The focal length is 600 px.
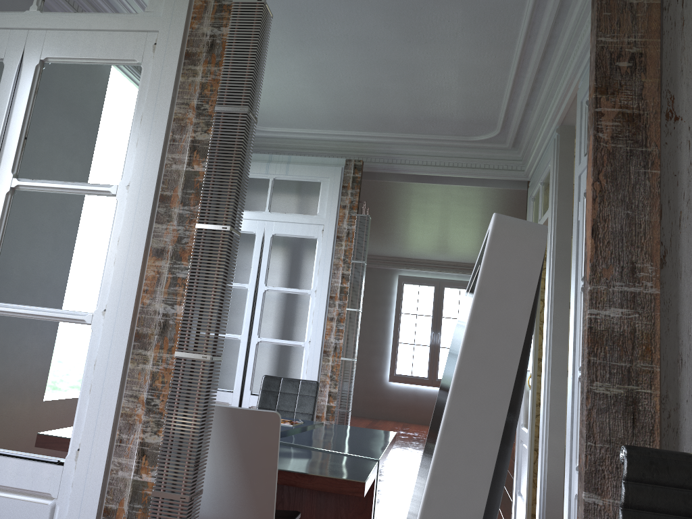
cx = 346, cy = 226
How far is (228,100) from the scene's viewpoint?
1.97 m

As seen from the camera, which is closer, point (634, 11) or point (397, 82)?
point (634, 11)

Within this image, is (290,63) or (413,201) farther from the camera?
(413,201)

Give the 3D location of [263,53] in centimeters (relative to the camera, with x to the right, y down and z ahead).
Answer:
(-29, -60, 207)

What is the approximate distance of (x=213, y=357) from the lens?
5.95 feet

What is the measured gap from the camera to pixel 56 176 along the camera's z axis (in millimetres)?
2074

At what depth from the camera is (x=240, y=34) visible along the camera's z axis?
202 centimetres

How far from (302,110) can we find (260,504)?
3325mm

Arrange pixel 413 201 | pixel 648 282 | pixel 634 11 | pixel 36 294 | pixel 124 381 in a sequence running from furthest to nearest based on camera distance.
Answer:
pixel 413 201 > pixel 36 294 > pixel 124 381 > pixel 634 11 > pixel 648 282

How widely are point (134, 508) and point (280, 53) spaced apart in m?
2.92

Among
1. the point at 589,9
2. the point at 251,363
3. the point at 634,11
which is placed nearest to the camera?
the point at 634,11

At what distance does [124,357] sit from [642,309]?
59.5 inches

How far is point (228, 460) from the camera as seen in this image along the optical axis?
6.93 ft

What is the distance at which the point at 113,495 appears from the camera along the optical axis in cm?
177

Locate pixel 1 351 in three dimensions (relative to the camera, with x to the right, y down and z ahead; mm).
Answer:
(-1131, 412, 1961)

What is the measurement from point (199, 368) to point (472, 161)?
3.92 m

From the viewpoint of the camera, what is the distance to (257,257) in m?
5.15

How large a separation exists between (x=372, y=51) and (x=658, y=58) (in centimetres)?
226

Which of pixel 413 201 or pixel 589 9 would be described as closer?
pixel 589 9

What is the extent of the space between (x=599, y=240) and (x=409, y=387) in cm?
987

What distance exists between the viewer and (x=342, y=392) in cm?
477

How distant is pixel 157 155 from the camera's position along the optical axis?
2001 mm

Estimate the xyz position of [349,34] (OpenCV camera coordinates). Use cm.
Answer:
(2, -115, 358)
